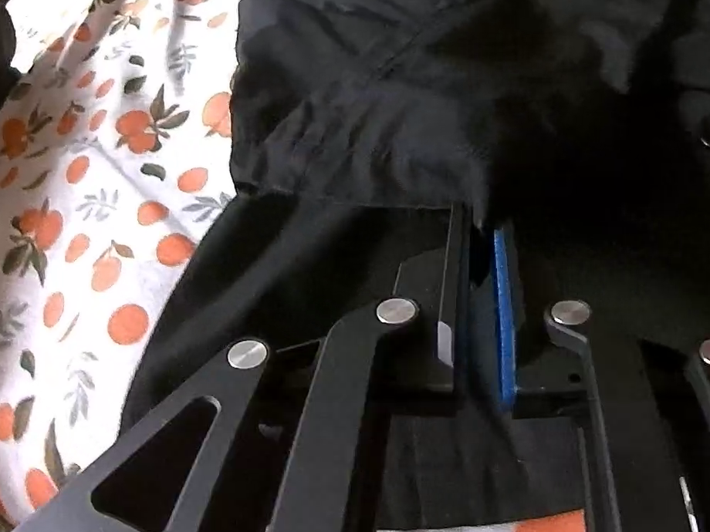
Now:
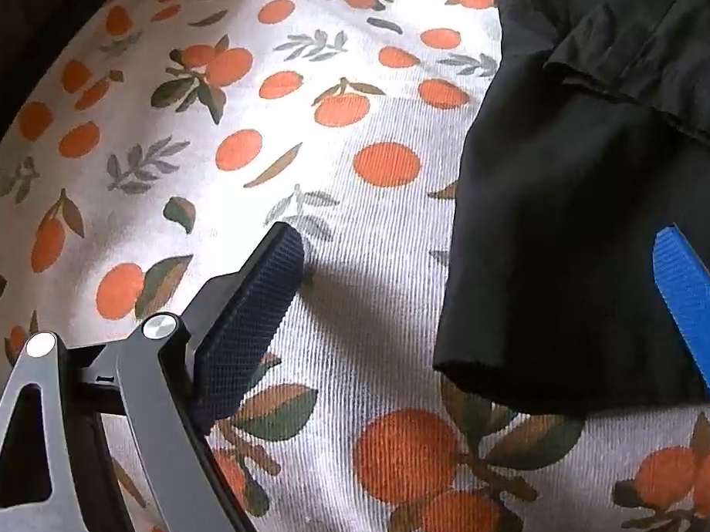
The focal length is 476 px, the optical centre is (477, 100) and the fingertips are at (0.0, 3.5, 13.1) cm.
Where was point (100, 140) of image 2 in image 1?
out of view
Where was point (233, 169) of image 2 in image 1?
[51, 326]
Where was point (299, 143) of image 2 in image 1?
[82, 307]
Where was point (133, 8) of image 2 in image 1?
out of view
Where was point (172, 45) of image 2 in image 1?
[13, 212]
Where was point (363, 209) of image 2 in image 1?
[113, 365]
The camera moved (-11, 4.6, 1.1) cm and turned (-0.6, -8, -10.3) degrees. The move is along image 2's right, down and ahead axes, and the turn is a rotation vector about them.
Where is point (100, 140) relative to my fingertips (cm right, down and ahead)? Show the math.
In image 1: out of view, so can't triangulate
Depth: about 15.1 cm
Right of the camera: about -15.6 cm
Down from the camera: about 1.7 cm
Offset = (right, down, depth) - fingertips = (-15.6, 1.7, 15.1) - (0.0, 3.5, 13.1) = (-15.6, -1.8, 2.0) cm
Between the fingers? no
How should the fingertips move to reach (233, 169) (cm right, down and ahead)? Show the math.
In image 1: (51, 326)
Lens distortion: too large to triangulate
Depth: about 15.4 cm
Right of the camera: about -8.8 cm
Down from the camera: about 2.5 cm
Offset = (right, down, depth) - fingertips = (-8.8, 2.5, 15.4) - (0.0, 3.5, 13.1) = (-8.8, -1.0, 2.3) cm
Between the fingers? no
